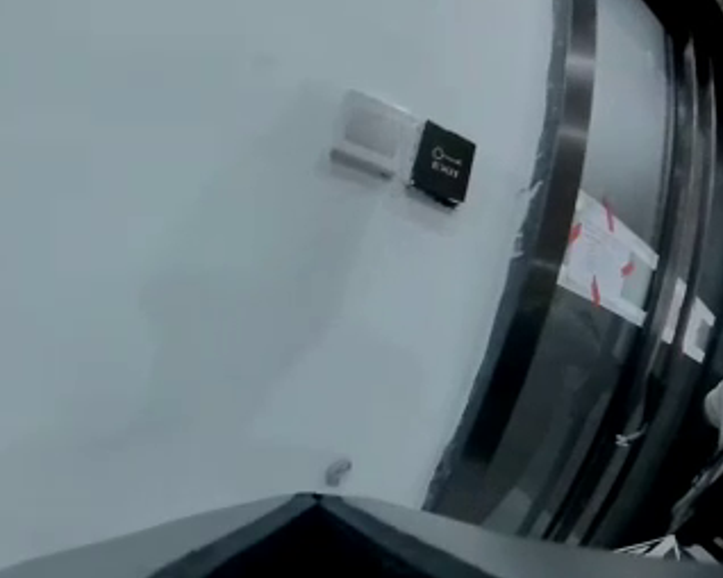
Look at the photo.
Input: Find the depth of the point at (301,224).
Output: I'd say 387 mm.
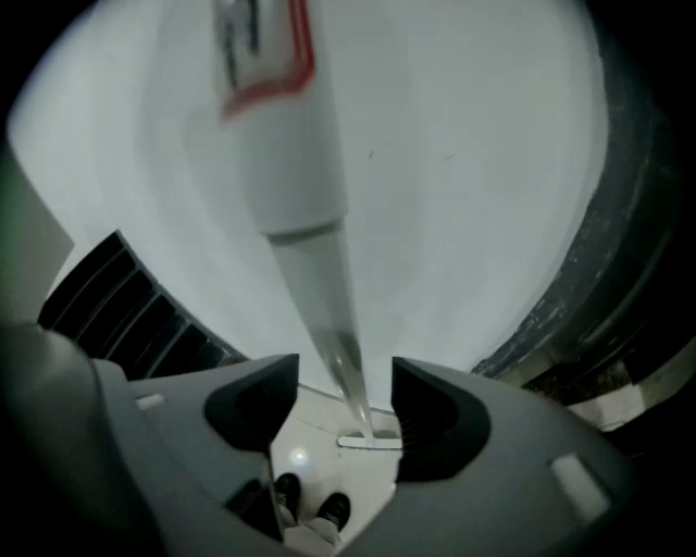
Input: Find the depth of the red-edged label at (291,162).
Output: I'd say 77 mm.
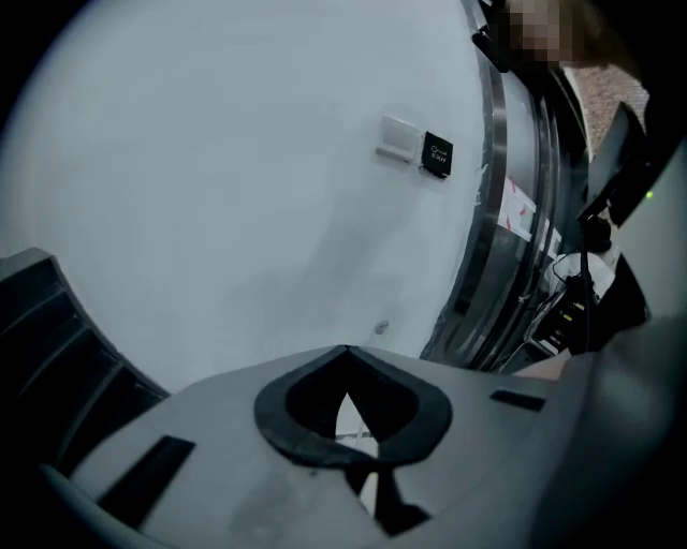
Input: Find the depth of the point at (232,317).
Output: I'd say 355 mm.
